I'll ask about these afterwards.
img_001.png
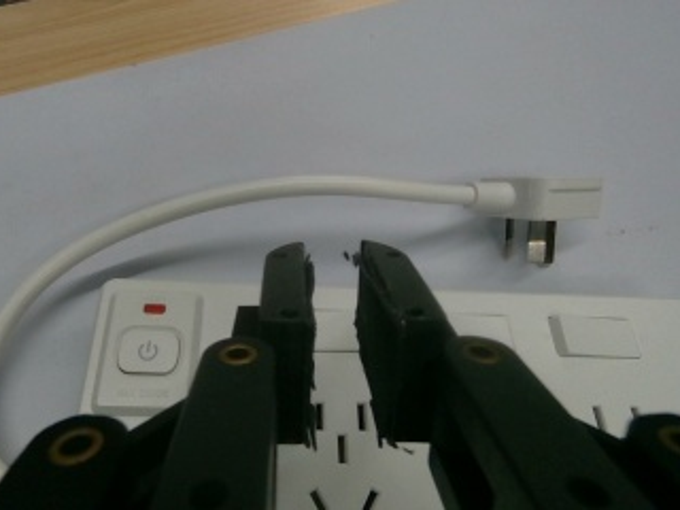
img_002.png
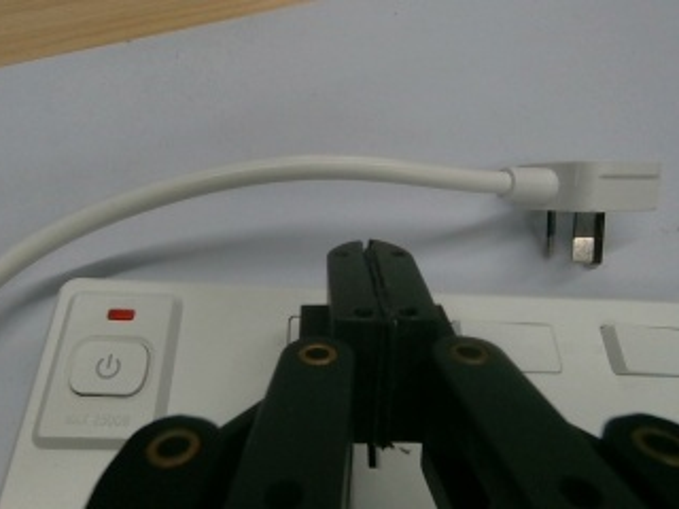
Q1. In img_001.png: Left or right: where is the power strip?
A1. right

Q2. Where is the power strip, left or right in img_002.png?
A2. left

